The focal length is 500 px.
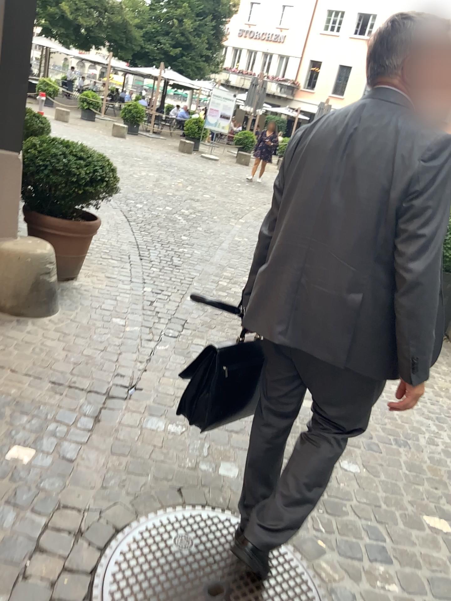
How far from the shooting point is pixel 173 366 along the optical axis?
9.58 ft

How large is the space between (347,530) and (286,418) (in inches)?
22.8

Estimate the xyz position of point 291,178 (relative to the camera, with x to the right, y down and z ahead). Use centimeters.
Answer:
(18, -32, 137)

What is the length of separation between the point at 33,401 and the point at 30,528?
73 cm

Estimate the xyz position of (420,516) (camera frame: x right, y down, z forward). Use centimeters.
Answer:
(79, 90, 203)

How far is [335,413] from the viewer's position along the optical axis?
58.7 inches

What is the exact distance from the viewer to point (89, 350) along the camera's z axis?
2.83 m

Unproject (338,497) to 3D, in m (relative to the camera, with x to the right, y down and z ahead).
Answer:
(0.47, 0.84, 2.07)

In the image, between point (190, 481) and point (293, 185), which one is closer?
point (293, 185)

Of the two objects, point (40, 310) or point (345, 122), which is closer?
point (345, 122)

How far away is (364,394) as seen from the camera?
1436 millimetres

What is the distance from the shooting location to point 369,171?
1.18 metres

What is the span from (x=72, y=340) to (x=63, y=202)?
3.85 feet

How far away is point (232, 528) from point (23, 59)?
2.54 m

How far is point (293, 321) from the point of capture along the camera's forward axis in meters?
1.41

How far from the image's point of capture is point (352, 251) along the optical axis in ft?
4.12

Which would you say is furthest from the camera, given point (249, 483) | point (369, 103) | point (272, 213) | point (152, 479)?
point (152, 479)

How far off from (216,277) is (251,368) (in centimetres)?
297

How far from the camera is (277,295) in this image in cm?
139

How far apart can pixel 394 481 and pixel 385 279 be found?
137 centimetres

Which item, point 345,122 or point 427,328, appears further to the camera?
point 345,122

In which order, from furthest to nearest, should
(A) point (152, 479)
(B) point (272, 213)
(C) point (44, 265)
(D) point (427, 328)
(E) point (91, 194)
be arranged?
(E) point (91, 194) → (C) point (44, 265) → (A) point (152, 479) → (B) point (272, 213) → (D) point (427, 328)

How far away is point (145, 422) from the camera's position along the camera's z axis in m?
2.29
